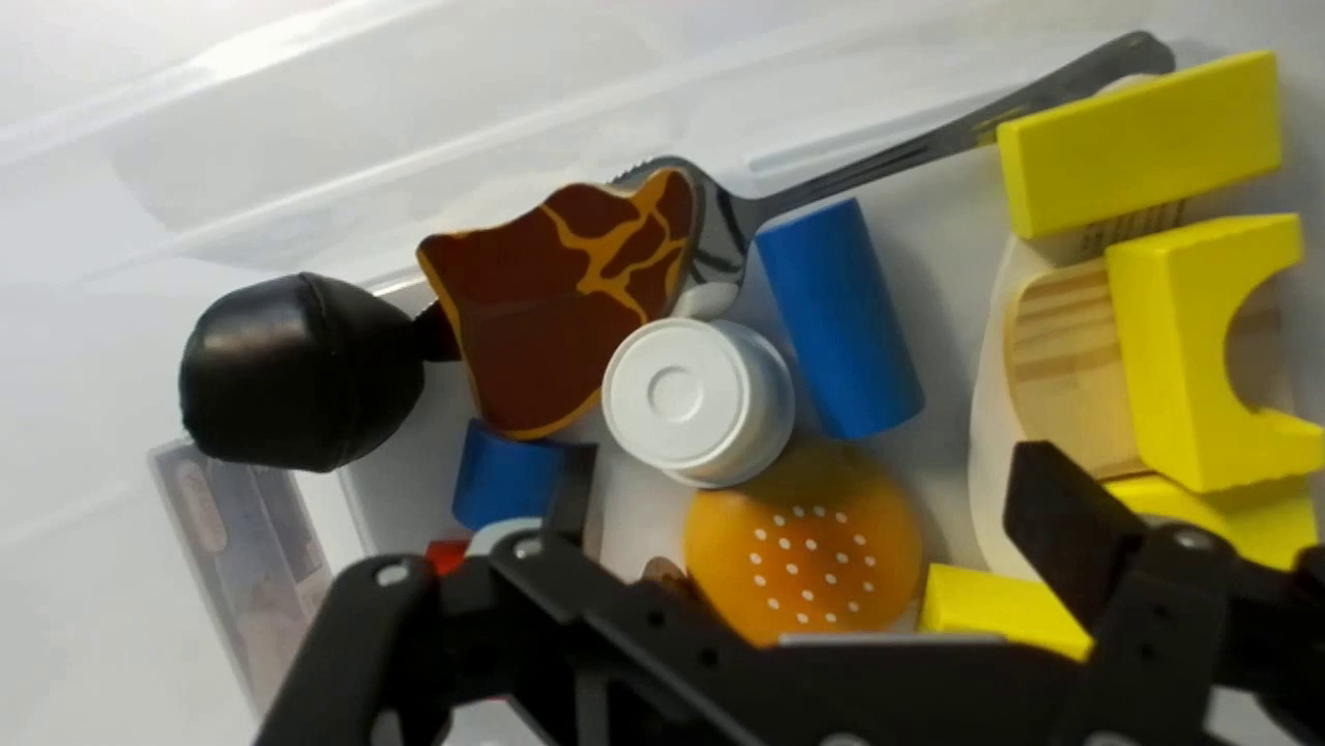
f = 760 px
Along its longest axis, how long is the blue cylinder at (841, 315), in metres?
Answer:
0.060 meters
From where the camera stands, is the white cap at (674, 395) or the toy bun at (797, 571) closer?
Answer:
The white cap
Could a parallel gripper set to 0.049 meters close around the blue cylinder at (841, 315)? Write 1 for yes and 0 for no.
Answer:
1
For this image, determine the depth of the grey utensil at (932, 146). [metres]
Answer:
0.211 meters
